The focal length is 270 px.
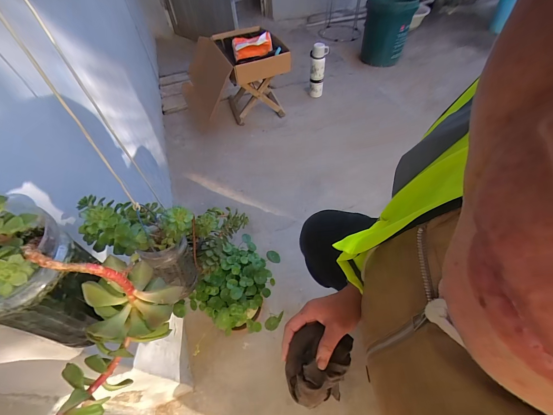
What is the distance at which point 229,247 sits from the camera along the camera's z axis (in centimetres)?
69.8

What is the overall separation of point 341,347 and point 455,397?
9.43 inches

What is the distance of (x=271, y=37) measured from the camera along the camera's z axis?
4.092ft

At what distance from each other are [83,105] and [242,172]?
0.708 m

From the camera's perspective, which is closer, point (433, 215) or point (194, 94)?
point (433, 215)

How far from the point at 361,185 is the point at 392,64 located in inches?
53.99

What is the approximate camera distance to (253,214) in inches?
41.20

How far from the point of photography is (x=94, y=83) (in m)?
0.628

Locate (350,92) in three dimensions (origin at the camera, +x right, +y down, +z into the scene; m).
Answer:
(0.459, -0.711, 1.652)

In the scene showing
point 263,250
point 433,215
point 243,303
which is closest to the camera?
point 433,215

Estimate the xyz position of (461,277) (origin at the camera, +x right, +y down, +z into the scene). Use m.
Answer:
(0.060, 0.023, 0.087)

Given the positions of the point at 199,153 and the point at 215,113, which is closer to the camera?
the point at 199,153

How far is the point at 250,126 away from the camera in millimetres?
1429

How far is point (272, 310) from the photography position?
0.794 m

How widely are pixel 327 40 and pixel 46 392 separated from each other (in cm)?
275.4

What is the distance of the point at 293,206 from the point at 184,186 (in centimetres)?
47.2

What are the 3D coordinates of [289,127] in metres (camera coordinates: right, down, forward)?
(0.068, -0.433, 1.452)

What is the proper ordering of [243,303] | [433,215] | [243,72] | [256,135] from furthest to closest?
[256,135] > [243,72] > [243,303] > [433,215]

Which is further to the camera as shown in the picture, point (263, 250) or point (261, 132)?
point (261, 132)

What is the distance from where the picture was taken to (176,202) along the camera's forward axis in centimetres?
106.3

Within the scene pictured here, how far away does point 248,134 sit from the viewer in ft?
4.551

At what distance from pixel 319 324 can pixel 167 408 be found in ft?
1.773

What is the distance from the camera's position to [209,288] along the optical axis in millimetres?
633
